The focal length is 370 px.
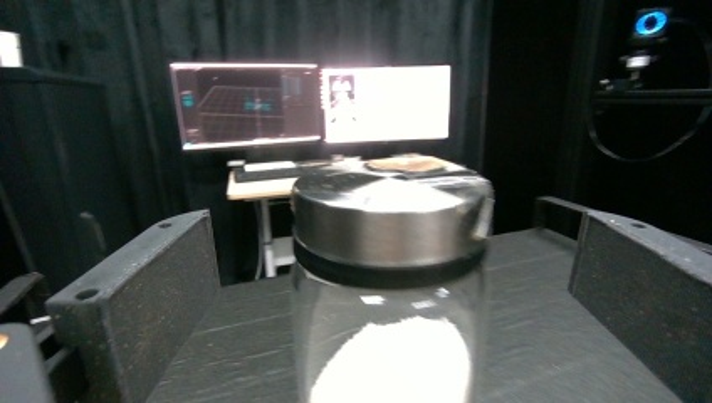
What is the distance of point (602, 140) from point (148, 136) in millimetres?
2019

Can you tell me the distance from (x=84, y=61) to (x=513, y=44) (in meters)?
1.914

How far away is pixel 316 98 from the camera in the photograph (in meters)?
1.956

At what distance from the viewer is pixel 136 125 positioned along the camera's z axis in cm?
186.8

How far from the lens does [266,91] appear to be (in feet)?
6.080

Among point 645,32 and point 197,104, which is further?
point 197,104

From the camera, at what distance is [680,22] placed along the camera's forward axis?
0.998 meters

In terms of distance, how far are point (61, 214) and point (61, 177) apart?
11.5 cm

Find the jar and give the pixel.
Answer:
(390,303)

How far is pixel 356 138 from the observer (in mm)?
1982

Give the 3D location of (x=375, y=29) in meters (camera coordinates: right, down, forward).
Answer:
(0.113, -1.016, 2.132)

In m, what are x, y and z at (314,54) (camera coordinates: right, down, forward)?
(-0.235, -0.846, 2.081)

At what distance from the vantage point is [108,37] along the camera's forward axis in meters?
1.761

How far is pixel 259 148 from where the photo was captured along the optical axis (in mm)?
1968

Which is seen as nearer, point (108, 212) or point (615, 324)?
point (615, 324)

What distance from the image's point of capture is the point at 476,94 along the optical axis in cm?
219.9

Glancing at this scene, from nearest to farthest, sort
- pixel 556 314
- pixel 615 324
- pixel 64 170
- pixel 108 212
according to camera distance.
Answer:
pixel 615 324, pixel 556 314, pixel 64 170, pixel 108 212

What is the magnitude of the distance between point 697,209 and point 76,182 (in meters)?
1.892
